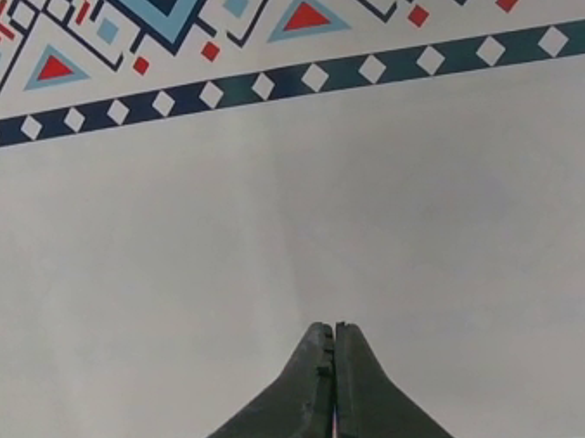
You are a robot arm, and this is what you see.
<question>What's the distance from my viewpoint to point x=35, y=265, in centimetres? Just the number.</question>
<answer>26.5</answer>
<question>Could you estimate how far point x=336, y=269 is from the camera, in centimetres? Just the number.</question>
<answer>23.0</answer>
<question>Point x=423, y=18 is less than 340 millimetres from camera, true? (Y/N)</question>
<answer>Y</answer>
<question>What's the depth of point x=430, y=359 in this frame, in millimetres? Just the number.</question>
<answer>227</answer>
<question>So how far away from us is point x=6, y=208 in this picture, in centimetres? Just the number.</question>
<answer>26.4</answer>
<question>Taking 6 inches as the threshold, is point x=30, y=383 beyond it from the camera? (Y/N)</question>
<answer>Y</answer>
